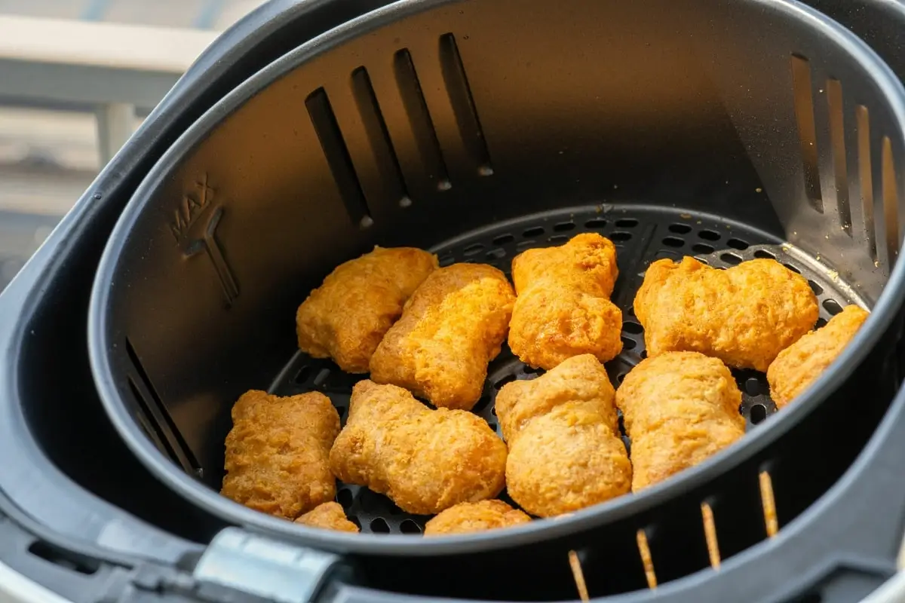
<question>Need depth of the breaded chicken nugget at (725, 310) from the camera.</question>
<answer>45.9 cm</answer>
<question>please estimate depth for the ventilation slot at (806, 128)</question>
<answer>47.1 cm</answer>
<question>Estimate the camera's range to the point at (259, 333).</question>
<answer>49.7 cm</answer>
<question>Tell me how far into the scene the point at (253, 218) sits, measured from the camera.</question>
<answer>48.7 cm</answer>
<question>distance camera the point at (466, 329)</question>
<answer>47.6 cm</answer>
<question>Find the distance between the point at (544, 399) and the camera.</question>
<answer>44.3 cm</answer>
